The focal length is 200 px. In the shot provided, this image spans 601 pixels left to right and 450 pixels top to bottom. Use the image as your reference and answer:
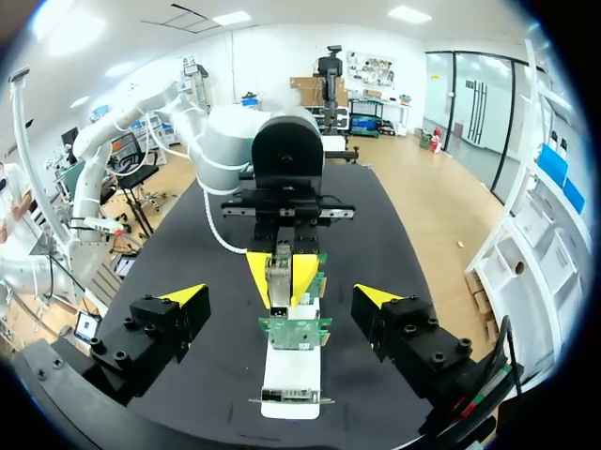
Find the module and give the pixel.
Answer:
[277,274]

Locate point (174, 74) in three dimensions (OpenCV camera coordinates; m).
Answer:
(-2.357, -2.989, 2.781)

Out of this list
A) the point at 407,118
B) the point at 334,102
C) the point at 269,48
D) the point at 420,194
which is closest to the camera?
the point at 420,194

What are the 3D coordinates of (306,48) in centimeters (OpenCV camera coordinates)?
(33.1, -302.2, 253.6)

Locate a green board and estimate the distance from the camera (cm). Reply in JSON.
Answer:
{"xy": [296, 332], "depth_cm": 17.6}

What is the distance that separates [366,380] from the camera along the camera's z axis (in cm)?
19.9

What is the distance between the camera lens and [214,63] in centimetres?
271.5

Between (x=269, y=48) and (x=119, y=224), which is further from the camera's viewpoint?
(x=269, y=48)

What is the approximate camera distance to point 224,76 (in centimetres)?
289.3

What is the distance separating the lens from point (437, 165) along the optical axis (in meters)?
2.363

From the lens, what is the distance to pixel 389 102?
3.032m

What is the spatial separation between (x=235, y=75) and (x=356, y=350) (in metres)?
4.036

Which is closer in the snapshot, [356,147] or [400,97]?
[356,147]

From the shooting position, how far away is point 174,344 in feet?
0.203

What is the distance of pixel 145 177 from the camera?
1.580 metres

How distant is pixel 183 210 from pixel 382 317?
0.606m

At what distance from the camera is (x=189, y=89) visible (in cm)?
282.9

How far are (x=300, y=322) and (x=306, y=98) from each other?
3527 millimetres

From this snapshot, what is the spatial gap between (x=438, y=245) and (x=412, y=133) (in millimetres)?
3540
